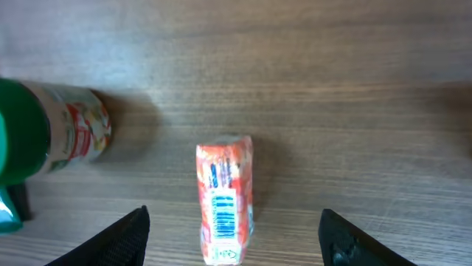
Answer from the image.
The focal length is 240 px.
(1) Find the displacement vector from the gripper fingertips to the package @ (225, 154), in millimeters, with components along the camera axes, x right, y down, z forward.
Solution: (-5, -22, 39)
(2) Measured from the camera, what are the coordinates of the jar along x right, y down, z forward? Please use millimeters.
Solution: (-113, -8, 150)
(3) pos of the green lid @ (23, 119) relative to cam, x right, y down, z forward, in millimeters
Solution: (-117, -7, 132)
